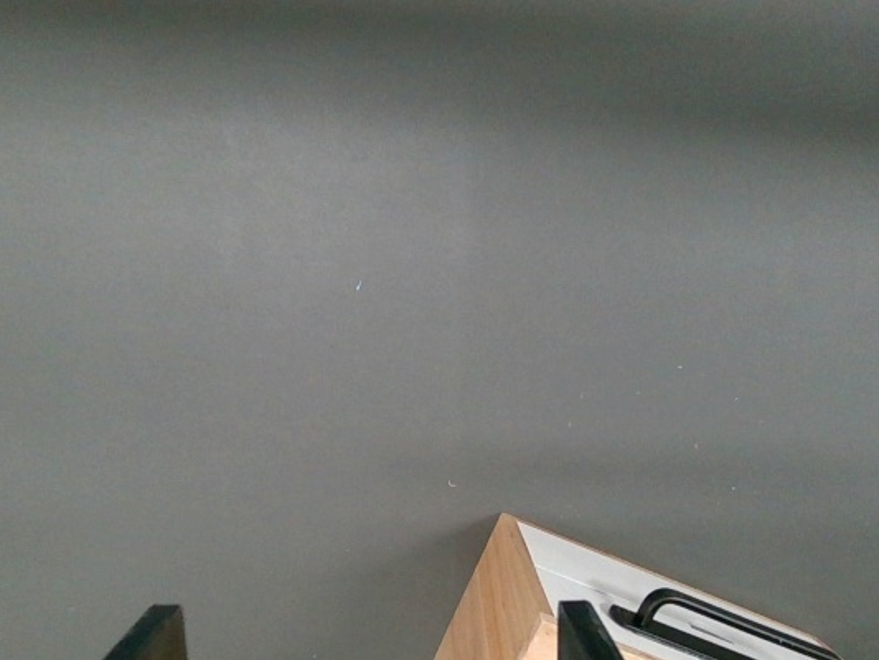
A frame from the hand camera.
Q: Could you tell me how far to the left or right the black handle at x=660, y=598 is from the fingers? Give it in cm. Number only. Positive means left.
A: -18.7
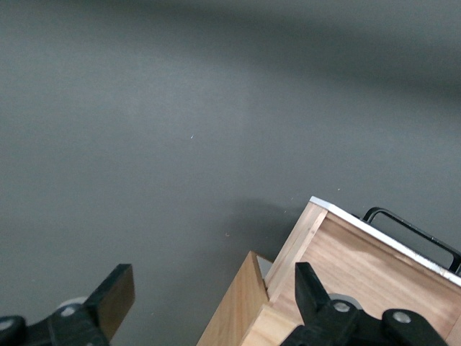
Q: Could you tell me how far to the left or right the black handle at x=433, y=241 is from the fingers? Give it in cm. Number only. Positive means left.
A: -30.2
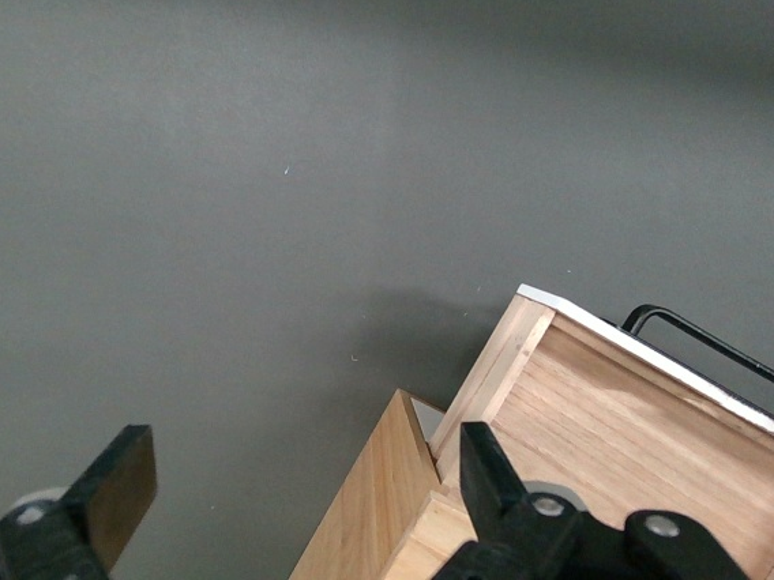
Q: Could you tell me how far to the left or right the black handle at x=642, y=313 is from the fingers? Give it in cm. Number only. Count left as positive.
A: -23.3
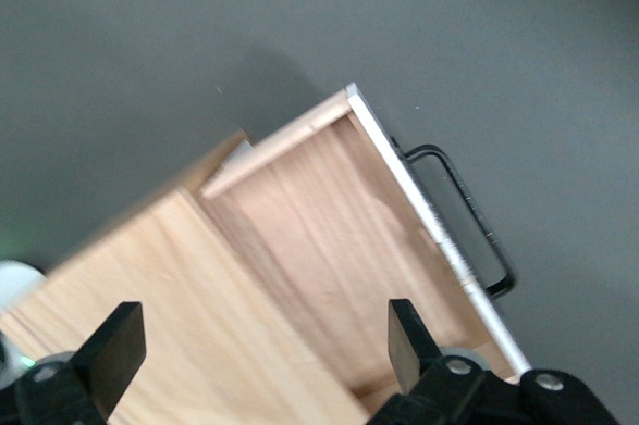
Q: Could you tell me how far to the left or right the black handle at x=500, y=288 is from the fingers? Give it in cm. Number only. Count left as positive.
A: -20.0
